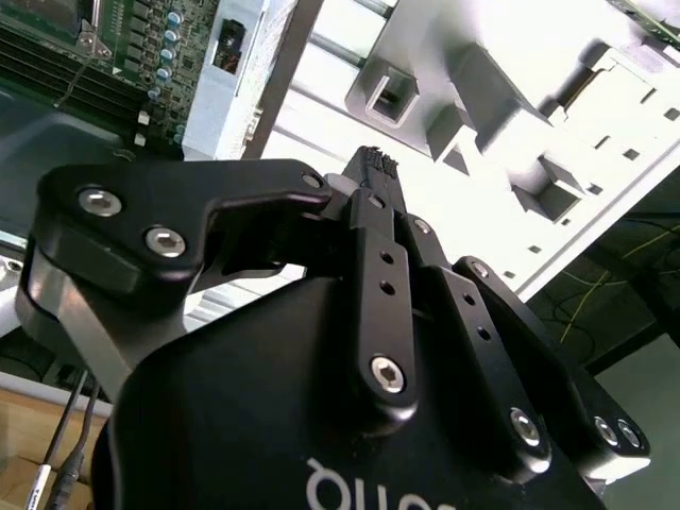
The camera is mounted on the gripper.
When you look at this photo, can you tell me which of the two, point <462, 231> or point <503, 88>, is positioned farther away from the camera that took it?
Point <462, 231>

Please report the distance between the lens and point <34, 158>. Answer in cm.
29.4 cm

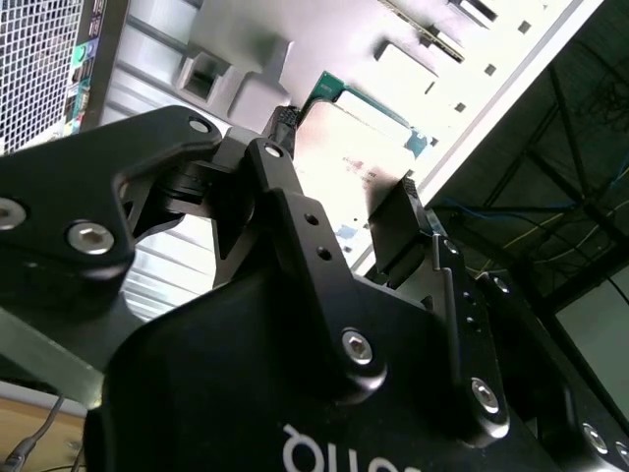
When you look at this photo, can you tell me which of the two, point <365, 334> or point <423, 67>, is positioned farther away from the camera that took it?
Point <423, 67>

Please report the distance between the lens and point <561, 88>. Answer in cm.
105.5 cm

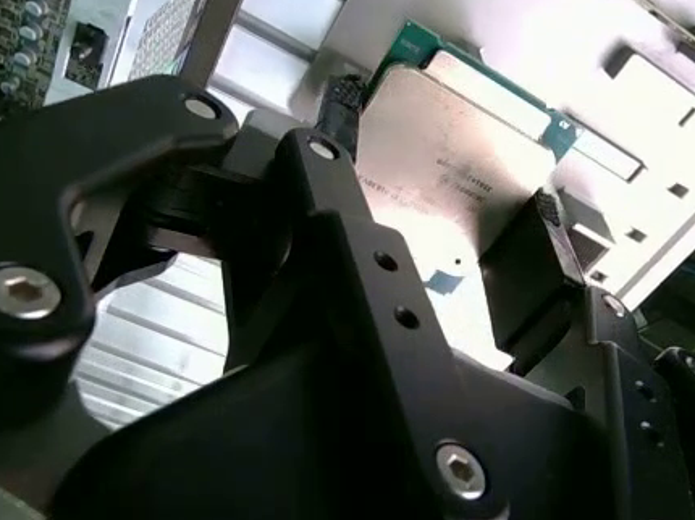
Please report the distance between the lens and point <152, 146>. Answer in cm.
9.6 cm

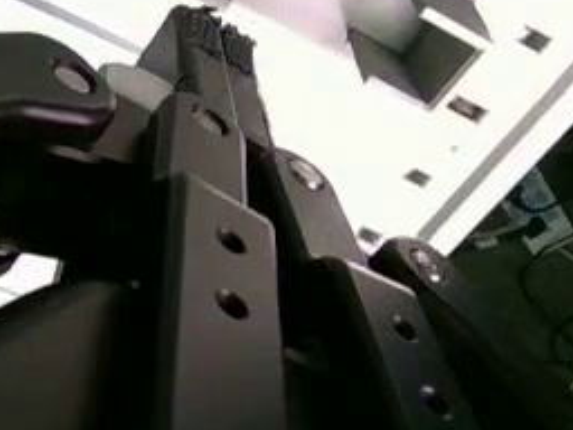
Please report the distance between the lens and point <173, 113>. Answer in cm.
12.7 cm

